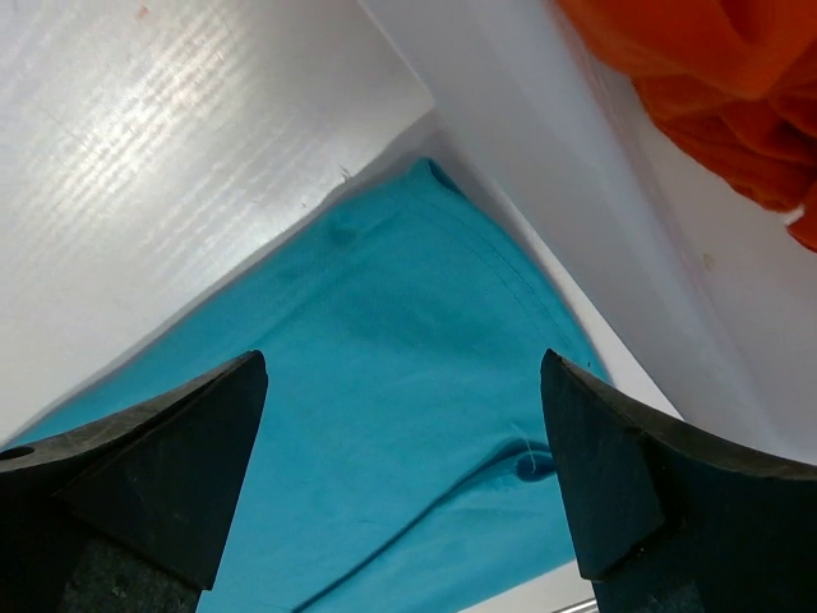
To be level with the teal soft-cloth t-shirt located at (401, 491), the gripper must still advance 0.020 m.
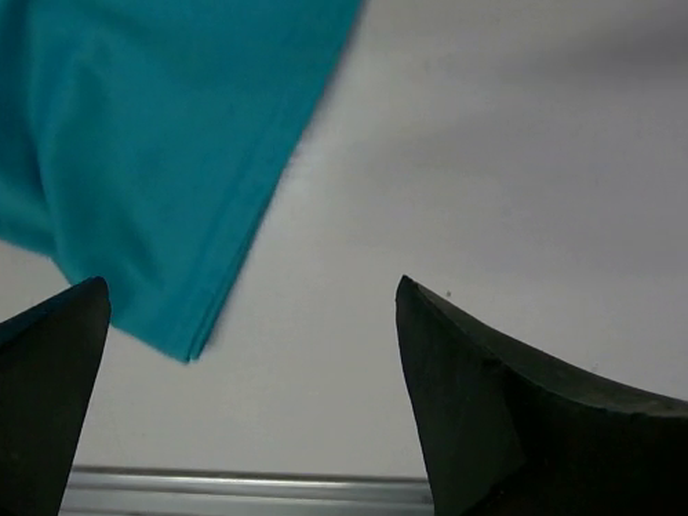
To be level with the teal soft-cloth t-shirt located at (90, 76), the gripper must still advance 0.133 m.
